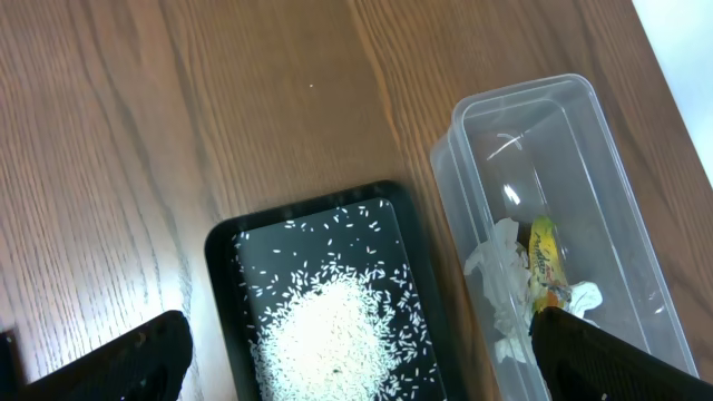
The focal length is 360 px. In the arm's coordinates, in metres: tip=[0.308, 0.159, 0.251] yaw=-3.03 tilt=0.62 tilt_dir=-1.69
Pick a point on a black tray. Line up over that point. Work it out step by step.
Black tray: pixel (238, 302)
Spot straight below the gripper: (313, 274)
Error right in the image ≈ -0.068 m
Error up in the image ≈ -0.026 m
Image right, in the arm's axes = (cos(yaw), sin(yaw)) = (cos(-3.03), sin(-3.03)) = (-0.994, -0.111)
Image up, in the arm's axes = (-sin(yaw), cos(yaw)) = (0.111, -0.994)
Move = error right * image right + error up * image up = -0.068 * (-0.994, -0.111) + (-0.026) * (0.111, -0.994) = (0.065, 0.033) m
Goal = tip + move = (0.308, 0.159) + (0.065, 0.033) = (0.373, 0.192) m
Length of the move = sqrt(0.065^2 + 0.033^2) = 0.073 m
Lined up already (within 0.02 m)? 0.073 >= 0.02, so no
